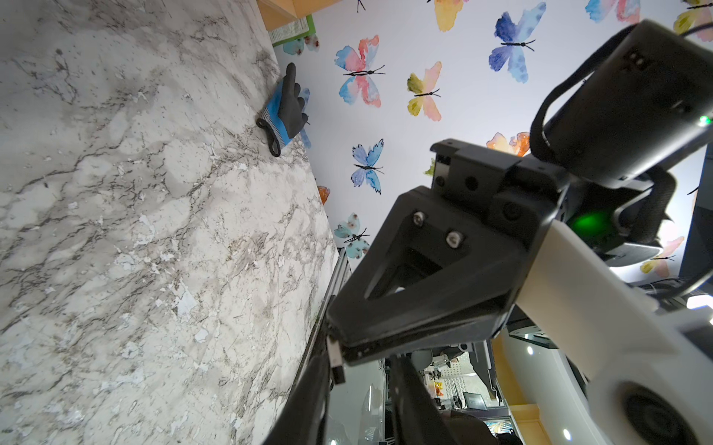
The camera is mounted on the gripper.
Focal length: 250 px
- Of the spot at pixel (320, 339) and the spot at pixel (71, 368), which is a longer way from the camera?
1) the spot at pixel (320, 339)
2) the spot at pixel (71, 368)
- 1
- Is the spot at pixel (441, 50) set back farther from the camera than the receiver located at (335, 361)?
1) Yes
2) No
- 1
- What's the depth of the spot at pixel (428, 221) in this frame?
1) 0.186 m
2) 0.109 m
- 2
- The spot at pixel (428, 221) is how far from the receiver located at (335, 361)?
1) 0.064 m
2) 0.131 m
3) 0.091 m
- 1
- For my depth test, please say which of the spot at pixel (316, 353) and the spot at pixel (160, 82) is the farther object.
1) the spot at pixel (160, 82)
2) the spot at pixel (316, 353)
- 2
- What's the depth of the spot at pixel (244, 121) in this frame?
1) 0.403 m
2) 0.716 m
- 1
